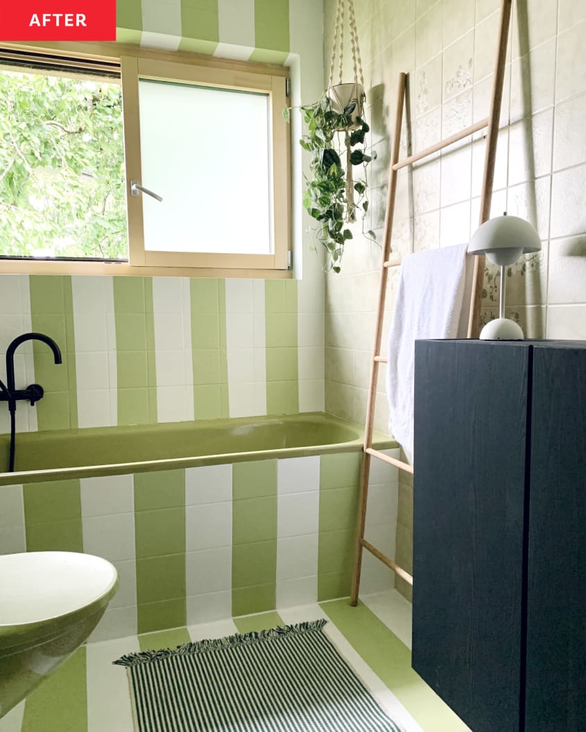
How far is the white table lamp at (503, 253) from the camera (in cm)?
128.1
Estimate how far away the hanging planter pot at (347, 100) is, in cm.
214.5
